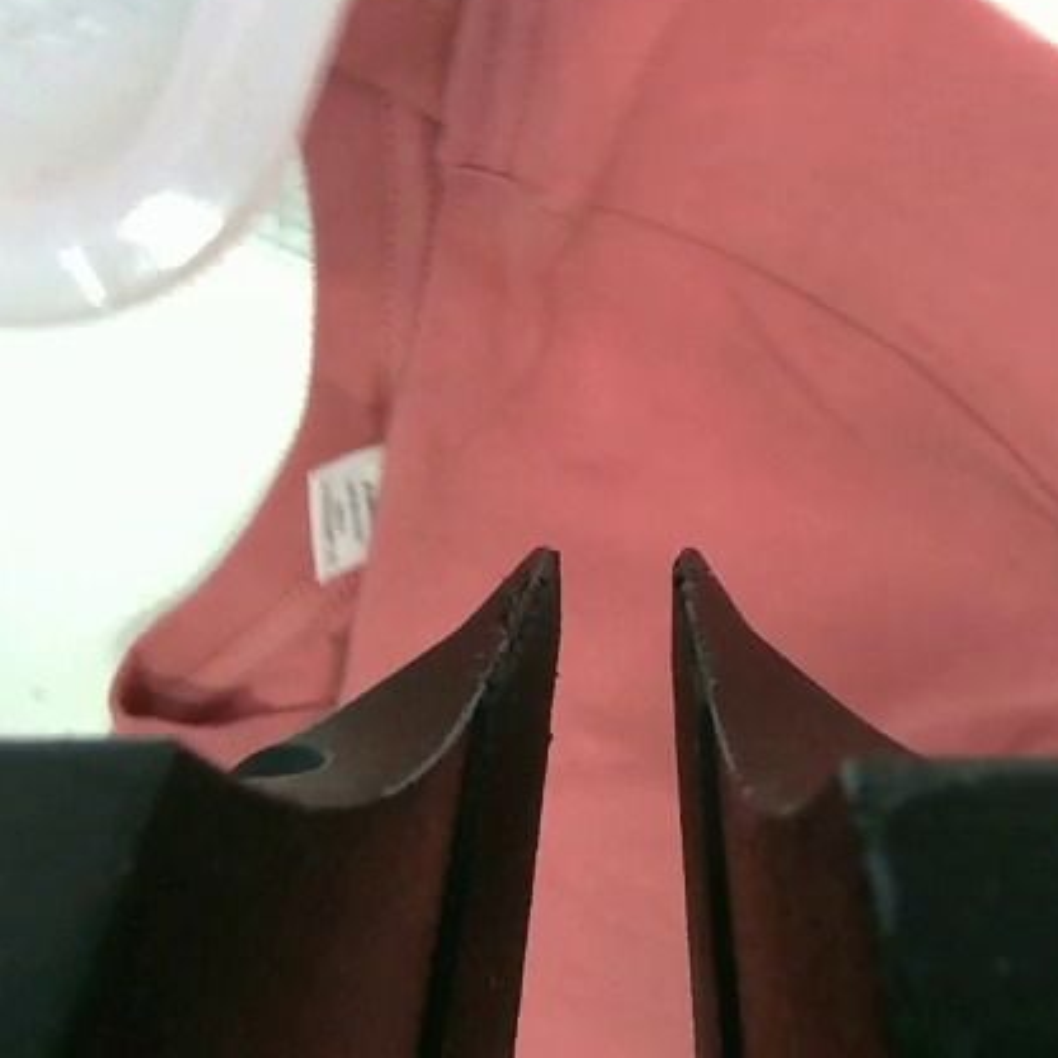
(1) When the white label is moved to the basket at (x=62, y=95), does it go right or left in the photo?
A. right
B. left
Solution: B
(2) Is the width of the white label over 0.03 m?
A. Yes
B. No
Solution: B
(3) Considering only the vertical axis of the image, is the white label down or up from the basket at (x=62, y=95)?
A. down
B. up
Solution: A
